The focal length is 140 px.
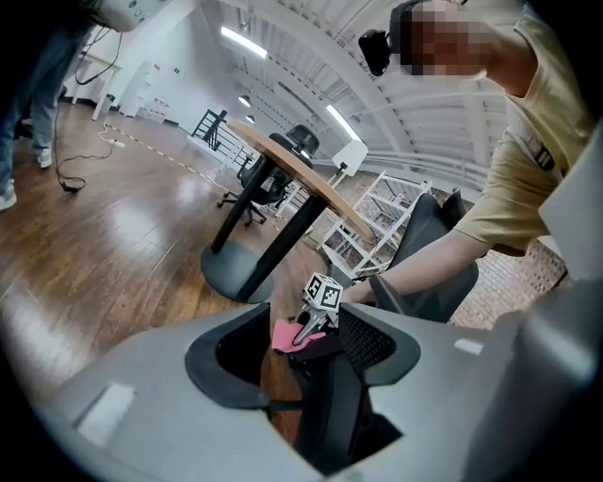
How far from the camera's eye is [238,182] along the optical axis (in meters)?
2.639

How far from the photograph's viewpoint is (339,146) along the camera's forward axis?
4.621 meters

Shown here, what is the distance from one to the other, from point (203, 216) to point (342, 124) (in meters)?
3.090

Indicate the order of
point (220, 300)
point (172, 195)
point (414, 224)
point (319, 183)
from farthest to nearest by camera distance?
point (172, 195)
point (220, 300)
point (414, 224)
point (319, 183)

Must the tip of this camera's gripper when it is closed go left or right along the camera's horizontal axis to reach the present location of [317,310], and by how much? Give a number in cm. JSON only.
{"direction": "right", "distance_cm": 3.0}

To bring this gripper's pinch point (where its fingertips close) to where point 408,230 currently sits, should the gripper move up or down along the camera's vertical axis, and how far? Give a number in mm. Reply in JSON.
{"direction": "up", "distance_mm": 75}

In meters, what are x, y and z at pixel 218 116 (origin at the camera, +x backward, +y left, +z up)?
(-2.729, 2.247, 3.192)

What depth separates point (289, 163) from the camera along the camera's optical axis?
307 millimetres

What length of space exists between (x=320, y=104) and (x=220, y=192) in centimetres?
347.8

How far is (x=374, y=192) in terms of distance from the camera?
3.088 m

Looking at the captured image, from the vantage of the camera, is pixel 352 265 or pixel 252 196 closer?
pixel 252 196

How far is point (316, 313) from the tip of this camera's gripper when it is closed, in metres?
0.278

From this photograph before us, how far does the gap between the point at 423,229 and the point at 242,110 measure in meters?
6.448

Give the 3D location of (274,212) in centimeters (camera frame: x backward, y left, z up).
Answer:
(-264.0, 54.2, 46.6)

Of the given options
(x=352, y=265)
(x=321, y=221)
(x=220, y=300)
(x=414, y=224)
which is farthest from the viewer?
(x=321, y=221)

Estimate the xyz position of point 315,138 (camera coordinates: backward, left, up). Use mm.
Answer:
(-1117, -106, 874)

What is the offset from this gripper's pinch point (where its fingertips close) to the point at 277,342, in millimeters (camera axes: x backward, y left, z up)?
(-218, 77, -231)

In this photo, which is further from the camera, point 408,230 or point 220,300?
point 220,300

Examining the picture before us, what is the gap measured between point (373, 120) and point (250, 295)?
146.30 inches

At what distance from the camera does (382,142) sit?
282.5 cm

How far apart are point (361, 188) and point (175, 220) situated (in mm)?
3867

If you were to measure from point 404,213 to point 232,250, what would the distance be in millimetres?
2007

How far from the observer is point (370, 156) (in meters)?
3.173

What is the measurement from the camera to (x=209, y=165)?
2.233 meters

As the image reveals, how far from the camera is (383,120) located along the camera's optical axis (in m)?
1.849

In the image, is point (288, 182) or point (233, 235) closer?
point (233, 235)

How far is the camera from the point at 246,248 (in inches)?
46.09
